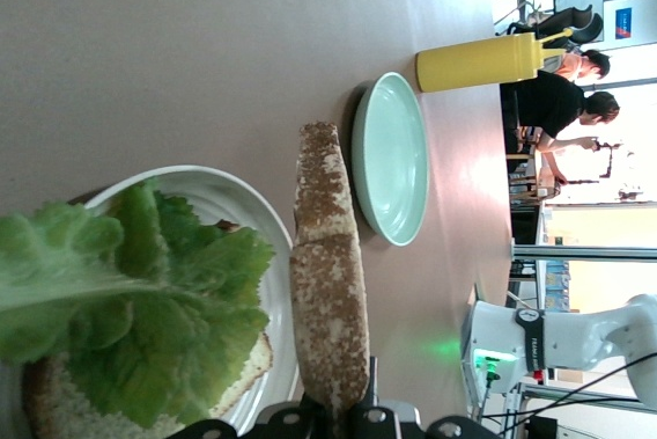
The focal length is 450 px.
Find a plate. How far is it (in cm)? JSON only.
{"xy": [389, 136], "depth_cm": 56.1}
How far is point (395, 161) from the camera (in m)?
0.576
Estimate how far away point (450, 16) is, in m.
0.890
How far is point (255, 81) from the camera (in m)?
0.335
